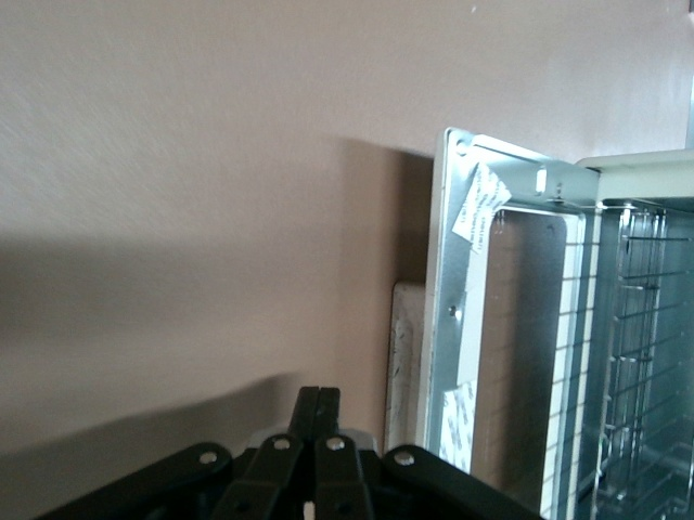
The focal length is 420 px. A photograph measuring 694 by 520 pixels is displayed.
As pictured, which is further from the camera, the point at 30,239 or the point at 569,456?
the point at 569,456

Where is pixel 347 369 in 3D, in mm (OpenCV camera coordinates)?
(-2, 55, 209)

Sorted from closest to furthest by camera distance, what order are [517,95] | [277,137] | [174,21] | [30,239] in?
[30,239] → [174,21] → [277,137] → [517,95]

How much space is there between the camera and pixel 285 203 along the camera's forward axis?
0.18 meters

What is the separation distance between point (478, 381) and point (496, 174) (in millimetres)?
150

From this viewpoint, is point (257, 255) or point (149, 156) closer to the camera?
point (149, 156)

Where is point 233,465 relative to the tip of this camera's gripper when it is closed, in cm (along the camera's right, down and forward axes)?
(-2.1, 0.0, -4.8)

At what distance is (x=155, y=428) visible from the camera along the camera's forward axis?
151 millimetres

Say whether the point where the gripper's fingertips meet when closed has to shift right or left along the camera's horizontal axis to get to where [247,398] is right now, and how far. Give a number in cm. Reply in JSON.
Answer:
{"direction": "left", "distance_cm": 3.4}

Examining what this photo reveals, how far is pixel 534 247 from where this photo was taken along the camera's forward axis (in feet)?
1.04

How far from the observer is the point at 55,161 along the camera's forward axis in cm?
12.6

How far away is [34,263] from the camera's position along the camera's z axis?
124 mm

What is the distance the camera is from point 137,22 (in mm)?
137

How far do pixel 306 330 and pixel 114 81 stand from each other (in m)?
0.12

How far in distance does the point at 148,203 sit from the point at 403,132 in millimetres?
134

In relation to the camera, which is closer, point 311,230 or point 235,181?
point 235,181

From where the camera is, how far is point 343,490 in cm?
8.2

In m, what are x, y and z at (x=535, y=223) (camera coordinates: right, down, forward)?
(0.139, -0.028, 0.317)

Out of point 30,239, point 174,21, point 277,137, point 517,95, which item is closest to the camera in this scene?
point 30,239

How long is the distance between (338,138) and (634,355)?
34.3 centimetres

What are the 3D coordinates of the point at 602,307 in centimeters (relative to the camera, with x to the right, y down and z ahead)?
(19.1, 3.5, 31.6)

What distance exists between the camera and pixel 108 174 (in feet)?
0.44

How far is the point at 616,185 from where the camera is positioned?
278mm

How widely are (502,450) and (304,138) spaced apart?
0.27 meters

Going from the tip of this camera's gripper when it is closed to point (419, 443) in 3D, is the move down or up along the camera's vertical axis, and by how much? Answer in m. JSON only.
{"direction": "down", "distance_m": 0.035}

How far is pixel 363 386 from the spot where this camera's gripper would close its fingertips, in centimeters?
6.6

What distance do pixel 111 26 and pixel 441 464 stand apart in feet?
0.53
